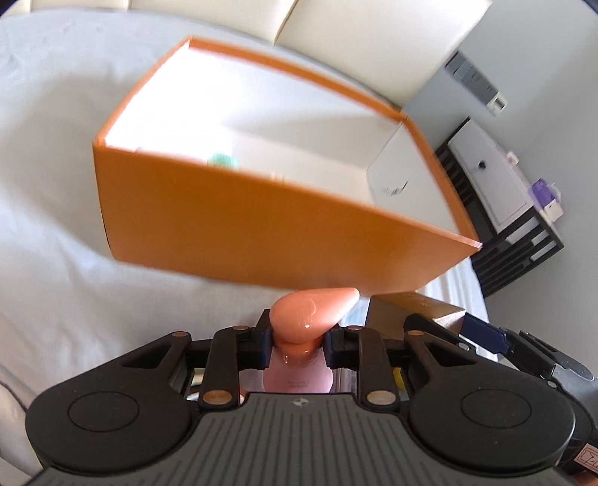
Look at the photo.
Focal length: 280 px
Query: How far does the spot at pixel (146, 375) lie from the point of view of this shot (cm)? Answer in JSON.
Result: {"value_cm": 6.3}
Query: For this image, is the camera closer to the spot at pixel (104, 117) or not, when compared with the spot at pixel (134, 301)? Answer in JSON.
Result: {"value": false}
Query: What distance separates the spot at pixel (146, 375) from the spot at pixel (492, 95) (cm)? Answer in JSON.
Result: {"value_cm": 121.9}
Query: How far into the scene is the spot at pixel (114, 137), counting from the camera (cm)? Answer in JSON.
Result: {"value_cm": 12.5}
